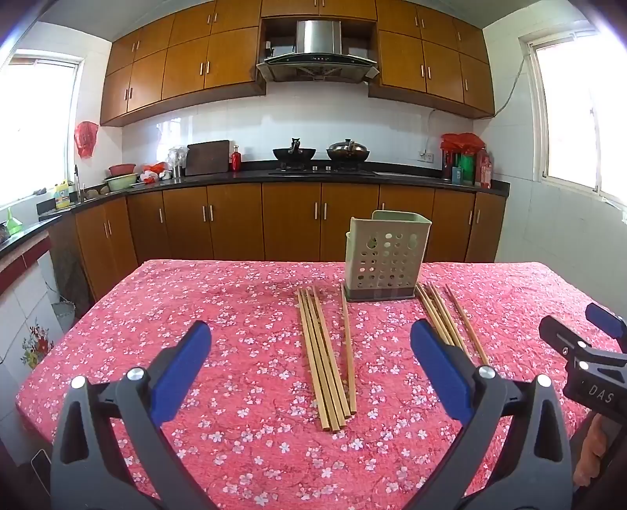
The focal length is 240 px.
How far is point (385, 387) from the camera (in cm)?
22.8
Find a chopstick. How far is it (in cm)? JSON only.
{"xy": [460, 310], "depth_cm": 34.7}
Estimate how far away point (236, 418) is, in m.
0.186
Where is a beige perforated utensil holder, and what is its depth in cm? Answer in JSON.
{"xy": [386, 246], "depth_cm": 35.9}
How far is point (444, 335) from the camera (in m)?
0.294
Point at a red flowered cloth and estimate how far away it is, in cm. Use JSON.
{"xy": [247, 432], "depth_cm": 17.2}
